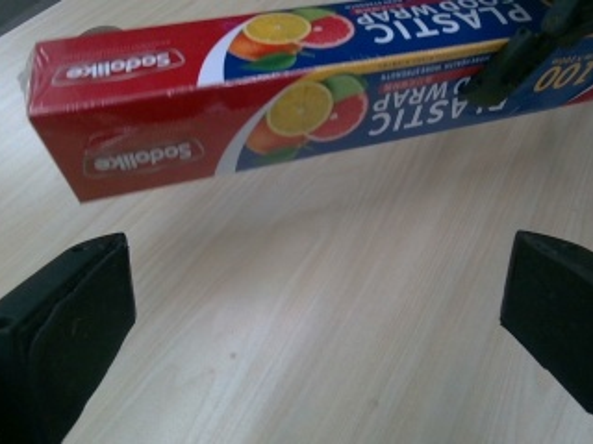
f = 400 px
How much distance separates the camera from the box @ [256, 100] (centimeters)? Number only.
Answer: 17.3
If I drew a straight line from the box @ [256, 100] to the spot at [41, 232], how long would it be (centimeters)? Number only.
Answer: 19.3
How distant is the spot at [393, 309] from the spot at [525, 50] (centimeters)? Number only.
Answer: 15.7
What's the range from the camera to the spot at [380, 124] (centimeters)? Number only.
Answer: 20.7
